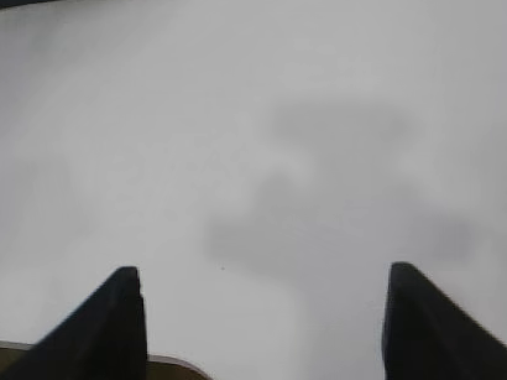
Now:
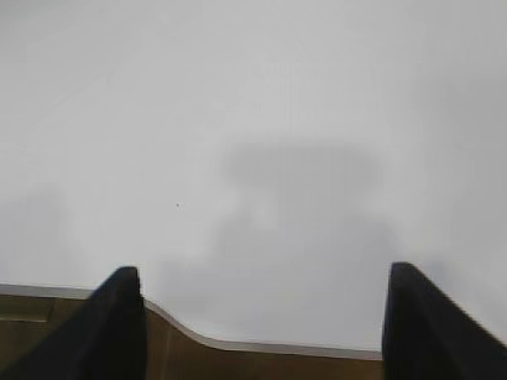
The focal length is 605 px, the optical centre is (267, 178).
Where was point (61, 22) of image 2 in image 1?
[111, 75]
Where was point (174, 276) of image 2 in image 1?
[215, 340]
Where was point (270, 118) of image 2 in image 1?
[310, 177]
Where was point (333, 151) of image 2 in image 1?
[371, 214]
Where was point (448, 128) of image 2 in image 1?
[487, 191]
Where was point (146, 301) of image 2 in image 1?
[188, 364]
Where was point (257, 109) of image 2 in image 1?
[298, 168]
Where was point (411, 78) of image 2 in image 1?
[451, 137]
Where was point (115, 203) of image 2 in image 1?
[160, 263]
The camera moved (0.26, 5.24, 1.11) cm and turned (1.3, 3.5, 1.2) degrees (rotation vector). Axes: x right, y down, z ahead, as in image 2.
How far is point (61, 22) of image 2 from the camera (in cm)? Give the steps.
Match in image 1: (111, 75)
Lens distortion: small
Corrected for the turn = (111, 75) rotated by (-1.3, -3.5, -1.2) degrees = (70, 91)
Disparity in y = 91 - 22 = 69 px
Pixels from centre = 91 - 178 = -87 px
Depth = (focal length * move down - pixels from centre * move ahead) / disparity = (605 * 5.24 - (-87) * 1.11) / 69 = (3170.2 - (-96.57)) / 69 = 3266.77 / 69 = 47.3 cm
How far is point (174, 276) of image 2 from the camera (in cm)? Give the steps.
Match in image 1: (215, 340)
Lens distortion: small
Corrected for the turn = (215, 340) rotated by (-1.3, -3.5, -1.2) degrees = (181, 357)
Disparity in y = 357 - 276 = 81 px
Pixels from centre = 357 - 178 = 179 px
Depth = (focal length * move down - pixels from centre * move ahead) / disparity = (605 * 5.24 - 179 * 1.11) / 81 = (3170.2 - 198.69) / 81 = 2971.51 / 81 = 36.7 cm
